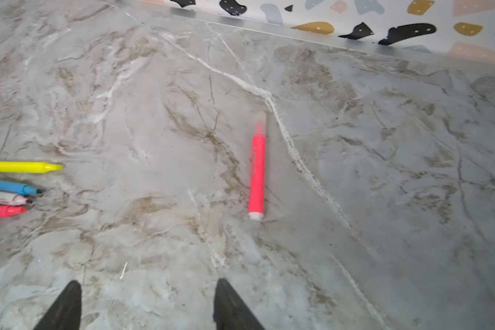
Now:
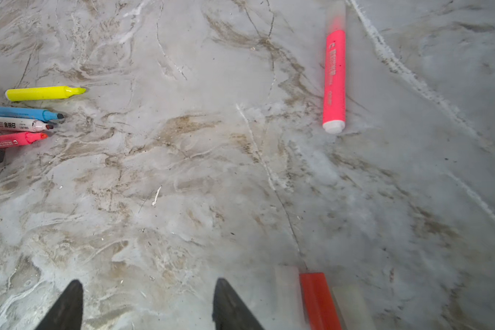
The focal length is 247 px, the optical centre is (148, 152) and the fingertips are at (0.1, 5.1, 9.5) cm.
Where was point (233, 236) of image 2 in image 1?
[184, 307]
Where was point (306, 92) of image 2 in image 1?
[239, 183]
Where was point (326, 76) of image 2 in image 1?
[252, 173]
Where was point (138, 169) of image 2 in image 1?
[108, 244]
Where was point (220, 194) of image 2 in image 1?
[175, 270]
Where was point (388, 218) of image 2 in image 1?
[293, 291]
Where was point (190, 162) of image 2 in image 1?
[151, 240]
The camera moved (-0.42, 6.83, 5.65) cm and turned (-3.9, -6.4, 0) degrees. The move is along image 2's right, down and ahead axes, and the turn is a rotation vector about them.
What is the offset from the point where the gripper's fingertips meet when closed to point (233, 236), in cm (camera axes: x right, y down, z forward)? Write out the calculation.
In image 1: (184, 307)
Lens distortion: small, but non-square pixels can throw off triangulation
Depth ≈ 20.5 cm
Right of the camera ≈ 7.1 cm
Down from the camera ≈ 6.5 cm
Offset = (right, down, depth) - fingertips = (7.1, 6.5, 20.5) - (0.1, 5.1, 9.5) = (7.0, 1.4, 11.0) cm
Between the fingers? no
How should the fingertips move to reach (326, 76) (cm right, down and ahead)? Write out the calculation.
In image 1: (252, 173)
Lens distortion: small, but non-square pixels can throw off triangulation
Depth ≈ 22.4 cm
Right of the camera ≈ 16.2 cm
Down from the camera ≈ -6.4 cm
Offset = (right, down, depth) - fingertips = (16.2, -6.4, 22.4) - (0.1, 5.1, 9.5) = (16.1, -11.5, 12.9) cm
Between the fingers? no
